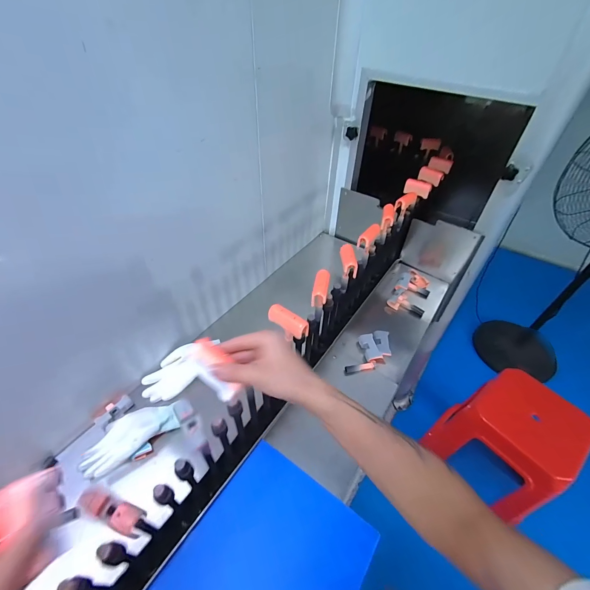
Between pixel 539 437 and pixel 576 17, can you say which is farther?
pixel 539 437

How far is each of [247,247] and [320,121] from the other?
1.443ft

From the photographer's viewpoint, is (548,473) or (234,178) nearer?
(234,178)

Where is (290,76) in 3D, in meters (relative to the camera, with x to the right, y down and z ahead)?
(-0.011, -0.583, 0.804)

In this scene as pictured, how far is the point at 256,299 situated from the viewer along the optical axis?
3.171ft

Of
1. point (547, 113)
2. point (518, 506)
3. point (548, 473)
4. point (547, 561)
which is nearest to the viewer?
point (547, 561)

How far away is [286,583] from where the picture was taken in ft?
1.702

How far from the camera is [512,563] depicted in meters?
0.267

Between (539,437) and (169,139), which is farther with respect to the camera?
(539,437)

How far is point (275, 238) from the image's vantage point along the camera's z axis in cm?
92.2

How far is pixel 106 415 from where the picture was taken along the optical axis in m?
0.644

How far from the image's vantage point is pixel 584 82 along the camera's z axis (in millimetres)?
585

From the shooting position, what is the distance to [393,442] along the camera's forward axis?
0.352m

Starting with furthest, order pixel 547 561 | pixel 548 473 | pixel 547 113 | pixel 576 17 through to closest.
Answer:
pixel 548 473, pixel 547 113, pixel 576 17, pixel 547 561

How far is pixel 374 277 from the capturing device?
0.981m

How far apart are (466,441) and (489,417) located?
129 mm

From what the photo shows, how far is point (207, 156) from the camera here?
0.642 meters

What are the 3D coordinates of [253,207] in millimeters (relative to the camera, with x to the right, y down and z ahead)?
(-109, -229, 791)

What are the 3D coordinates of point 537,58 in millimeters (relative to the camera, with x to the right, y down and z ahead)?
(479, -468, 596)

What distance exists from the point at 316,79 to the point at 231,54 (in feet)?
1.091

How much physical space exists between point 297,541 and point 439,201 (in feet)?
5.078

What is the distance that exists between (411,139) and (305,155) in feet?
2.003

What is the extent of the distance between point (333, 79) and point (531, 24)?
17.02 inches
